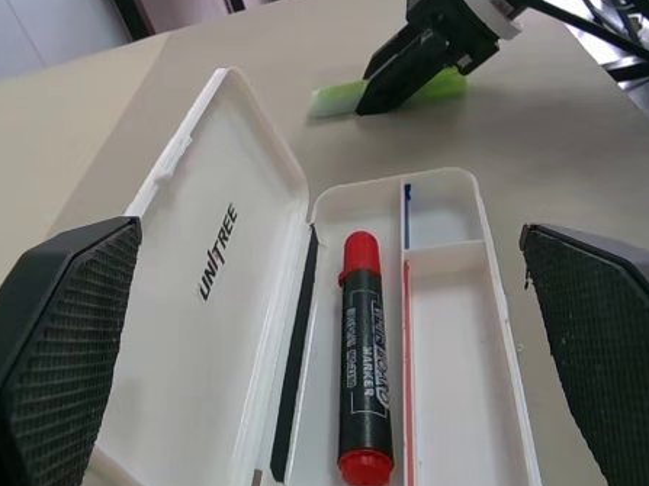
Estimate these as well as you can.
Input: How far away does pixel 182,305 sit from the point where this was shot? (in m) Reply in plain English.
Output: The camera sees pixel 182,305 at a depth of 0.201 metres.
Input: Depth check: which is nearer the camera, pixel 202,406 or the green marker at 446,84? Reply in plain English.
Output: Pixel 202,406 and the green marker at 446,84 differ in depth, and the closer of them is pixel 202,406.
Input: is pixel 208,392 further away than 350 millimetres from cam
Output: no
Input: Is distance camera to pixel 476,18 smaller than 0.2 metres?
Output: no
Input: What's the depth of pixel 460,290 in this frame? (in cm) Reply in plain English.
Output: From the lens, pixel 460,290 is about 24.8 centimetres away.
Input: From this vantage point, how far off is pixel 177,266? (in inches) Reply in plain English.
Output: Pixel 177,266 lies at roughly 8.0 inches from the camera.
